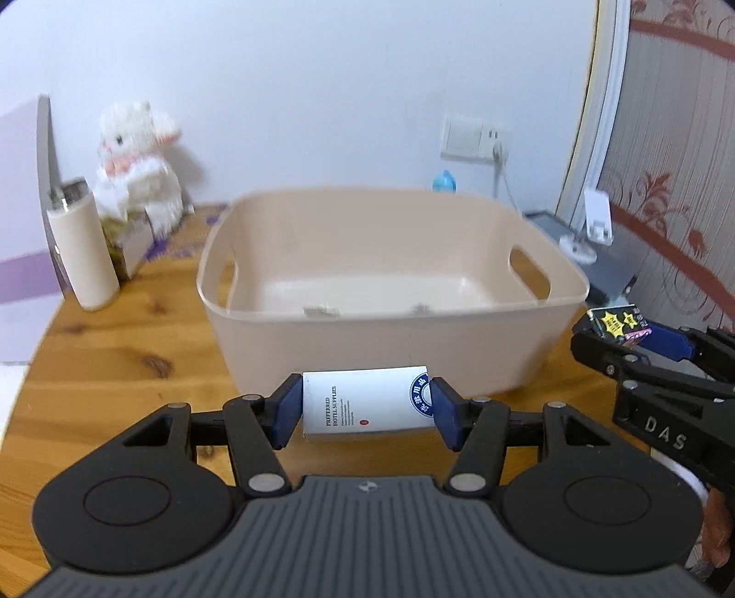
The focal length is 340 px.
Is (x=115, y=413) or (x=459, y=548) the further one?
(x=115, y=413)

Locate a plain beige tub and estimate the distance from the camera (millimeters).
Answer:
(391,295), 395 millimeters

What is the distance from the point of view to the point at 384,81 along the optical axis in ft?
1.75

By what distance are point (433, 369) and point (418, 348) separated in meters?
0.03

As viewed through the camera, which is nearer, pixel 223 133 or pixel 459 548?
pixel 459 548

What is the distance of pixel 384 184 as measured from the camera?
0.67 meters

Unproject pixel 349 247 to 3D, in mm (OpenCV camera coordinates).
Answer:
(-21, -59, 382)

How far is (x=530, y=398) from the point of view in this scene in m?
0.29

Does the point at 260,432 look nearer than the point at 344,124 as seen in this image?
Yes

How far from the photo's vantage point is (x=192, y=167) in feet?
1.76

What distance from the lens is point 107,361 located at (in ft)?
0.90

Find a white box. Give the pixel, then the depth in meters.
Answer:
[363, 403], 0.136 meters

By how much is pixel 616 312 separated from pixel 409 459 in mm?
180

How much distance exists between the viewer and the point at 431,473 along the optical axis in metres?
0.23

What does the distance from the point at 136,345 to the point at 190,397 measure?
10.2cm

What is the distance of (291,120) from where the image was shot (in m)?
0.54

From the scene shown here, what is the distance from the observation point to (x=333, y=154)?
1.977 feet

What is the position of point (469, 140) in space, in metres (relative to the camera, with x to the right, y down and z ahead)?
(0.214, -0.336, 0.648)

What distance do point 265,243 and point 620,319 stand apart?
0.33 meters
